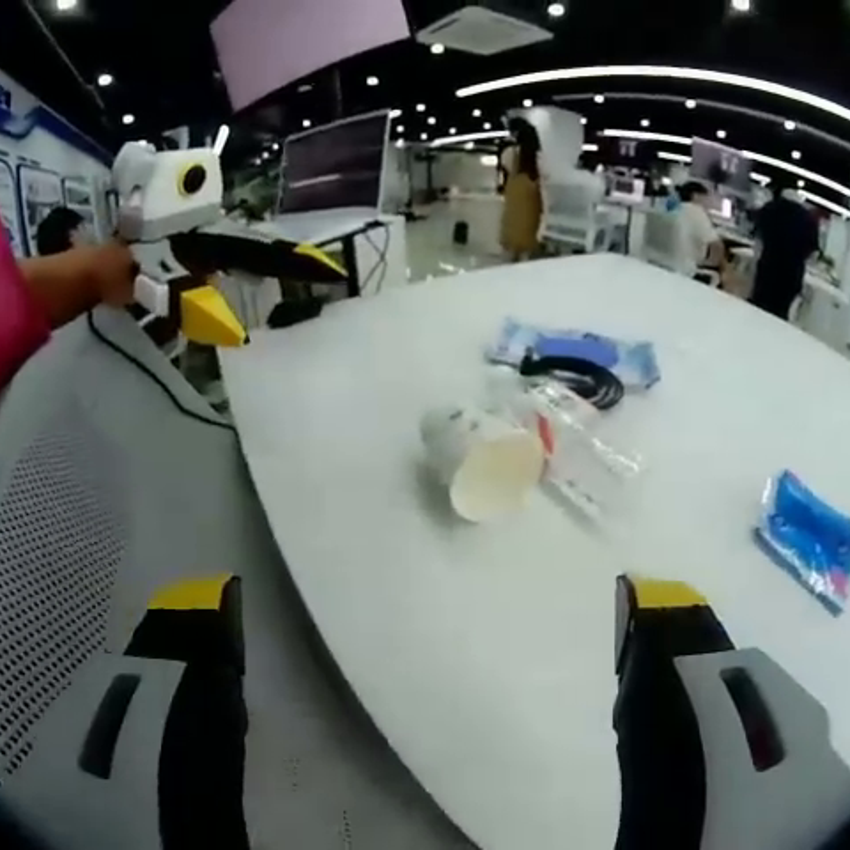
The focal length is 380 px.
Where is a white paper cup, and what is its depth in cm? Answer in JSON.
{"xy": [489, 461], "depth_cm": 23.4}
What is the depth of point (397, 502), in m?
0.28
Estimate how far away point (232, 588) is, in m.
0.09
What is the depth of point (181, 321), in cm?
17.5
